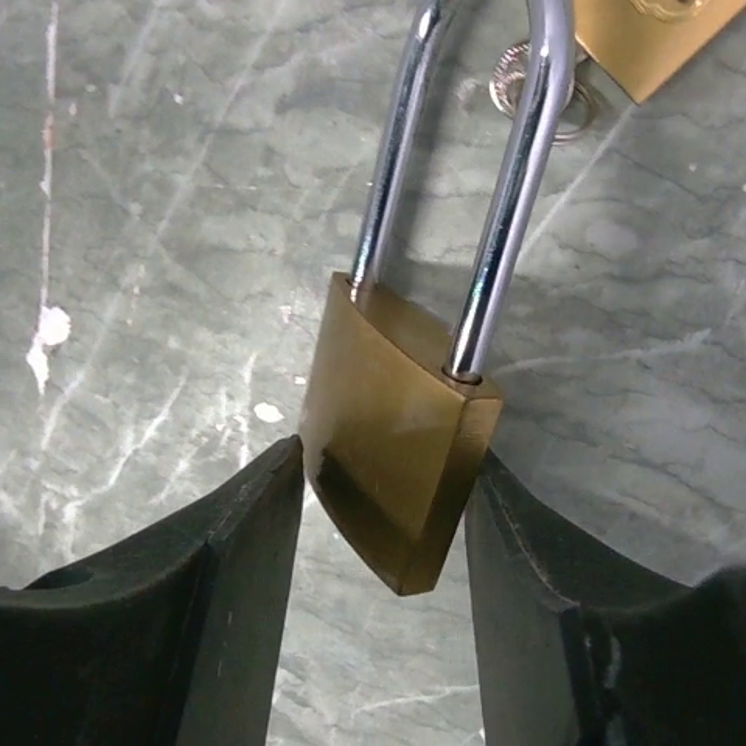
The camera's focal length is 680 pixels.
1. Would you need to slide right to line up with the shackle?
yes
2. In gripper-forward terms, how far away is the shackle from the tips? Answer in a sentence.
Only counting the approach direction, the shackle is forward of the fingertip plane by 0.024 metres.
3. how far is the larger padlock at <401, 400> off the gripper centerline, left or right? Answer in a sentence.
Compared with the fingertips, the larger padlock at <401, 400> sits off to the side by 0.005 metres to the right.
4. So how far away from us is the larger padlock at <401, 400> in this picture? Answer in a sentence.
The z-distance from the camera to the larger padlock at <401, 400> is 0.128 metres.
